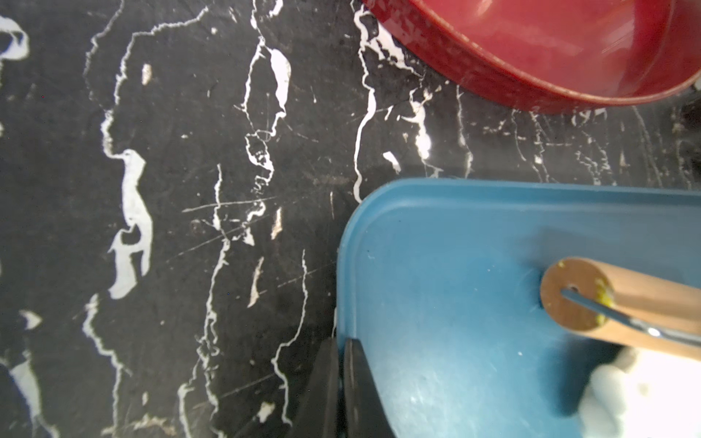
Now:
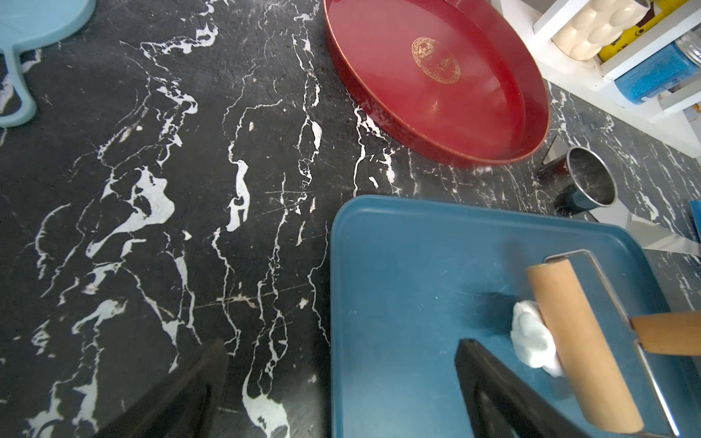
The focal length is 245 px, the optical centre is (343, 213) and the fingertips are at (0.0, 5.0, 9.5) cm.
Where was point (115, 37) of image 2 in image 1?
out of view
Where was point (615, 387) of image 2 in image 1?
out of view
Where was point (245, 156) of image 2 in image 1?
[138, 140]
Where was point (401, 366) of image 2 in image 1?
out of view
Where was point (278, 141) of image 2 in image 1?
[203, 100]
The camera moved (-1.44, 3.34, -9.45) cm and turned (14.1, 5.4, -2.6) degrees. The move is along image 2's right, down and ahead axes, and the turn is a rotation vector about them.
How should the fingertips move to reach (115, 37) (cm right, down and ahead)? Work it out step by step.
Match in image 1: out of view, so can't triangulate
Depth ≈ 18.6 cm
Right of the camera ≈ -17.3 cm
Down from the camera ≈ -12.6 cm
From the fingertips = (right, down, depth) − fingertips = (-17.3, -12.6, 18.6) − (0.0, 5.0, 9.5) = (-17.3, -17.6, 9.1) cm
Between the fingers? no
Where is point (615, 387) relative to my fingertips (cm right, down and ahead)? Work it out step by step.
Match in image 1: out of view, so can't triangulate
Depth ≈ 15.6 cm
Right of the camera ≈ 17.4 cm
Down from the camera ≈ 10.3 cm
From the fingertips = (right, down, depth) − fingertips = (17.4, 10.3, 15.6) − (0.0, 5.0, 9.5) = (17.4, 5.3, 6.1) cm
Between the fingers? no
